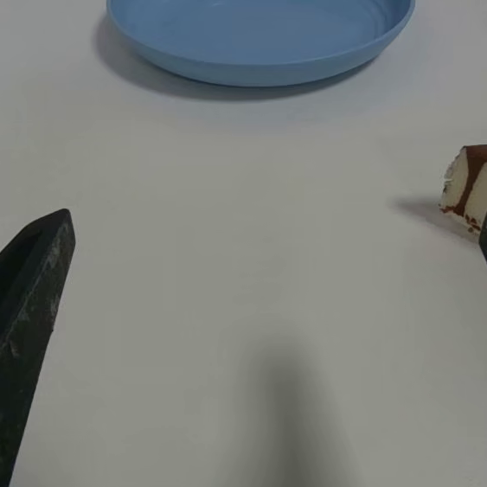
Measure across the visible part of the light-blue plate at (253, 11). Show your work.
Real span ≈ 19.4 cm
Edges: (108, 11), (412, 11)
Span in the image = 412 - 108 = 304 px
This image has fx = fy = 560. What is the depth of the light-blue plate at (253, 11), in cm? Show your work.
Distance from the camera = focal length * real span / span in the image = 560 * 19.4 / 304 = 35.7 cm
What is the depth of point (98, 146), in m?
0.295
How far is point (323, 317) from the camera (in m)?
0.212
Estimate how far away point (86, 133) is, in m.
0.303
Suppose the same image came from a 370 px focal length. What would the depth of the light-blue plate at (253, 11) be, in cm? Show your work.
Distance from the camera = focal length * real span / span in the image = 370 * 19.4 / 304 = 23.6 cm
